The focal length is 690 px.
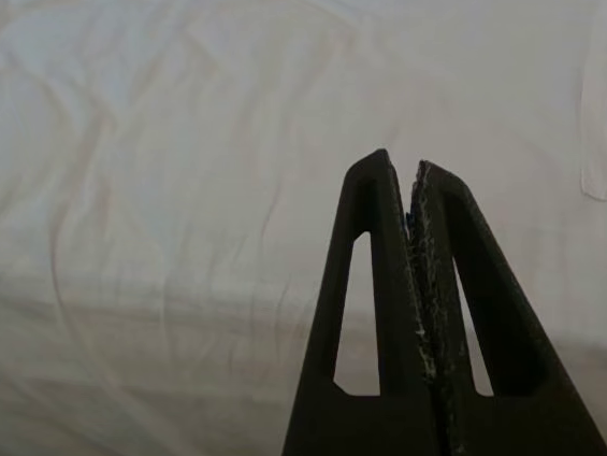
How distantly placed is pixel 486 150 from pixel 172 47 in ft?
0.788

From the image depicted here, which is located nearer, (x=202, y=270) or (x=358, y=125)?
(x=202, y=270)

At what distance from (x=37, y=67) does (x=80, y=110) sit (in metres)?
0.069

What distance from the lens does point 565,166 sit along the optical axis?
371 millimetres

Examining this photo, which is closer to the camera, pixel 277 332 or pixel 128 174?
pixel 277 332

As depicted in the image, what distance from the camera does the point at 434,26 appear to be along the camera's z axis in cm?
48.9

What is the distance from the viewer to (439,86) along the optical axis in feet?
1.408

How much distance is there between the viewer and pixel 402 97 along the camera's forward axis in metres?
0.426

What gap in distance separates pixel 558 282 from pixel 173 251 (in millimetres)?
199

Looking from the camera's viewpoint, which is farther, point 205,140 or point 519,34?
point 519,34

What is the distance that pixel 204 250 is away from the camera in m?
0.374

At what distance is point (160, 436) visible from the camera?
41.0cm

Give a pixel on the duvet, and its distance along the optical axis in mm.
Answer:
(99, 148), 426 mm

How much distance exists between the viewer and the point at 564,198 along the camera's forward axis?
1.176 ft

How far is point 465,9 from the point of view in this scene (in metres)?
0.501

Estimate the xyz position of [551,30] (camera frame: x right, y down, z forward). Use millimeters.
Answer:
(170, -135, 463)

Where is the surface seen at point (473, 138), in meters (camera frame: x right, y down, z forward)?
(0.097, -0.051, 0.392)

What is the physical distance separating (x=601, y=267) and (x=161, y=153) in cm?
25.3
